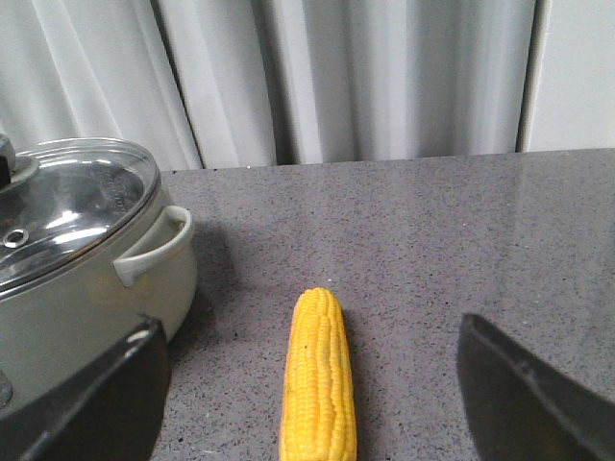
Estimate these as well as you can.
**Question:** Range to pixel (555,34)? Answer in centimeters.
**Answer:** 54.2 cm

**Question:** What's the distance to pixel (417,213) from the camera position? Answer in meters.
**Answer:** 0.546 m

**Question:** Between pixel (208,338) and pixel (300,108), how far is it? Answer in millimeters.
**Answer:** 342 mm

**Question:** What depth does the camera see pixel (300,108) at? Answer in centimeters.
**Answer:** 63.5 cm

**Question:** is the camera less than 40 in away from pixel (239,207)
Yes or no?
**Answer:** yes

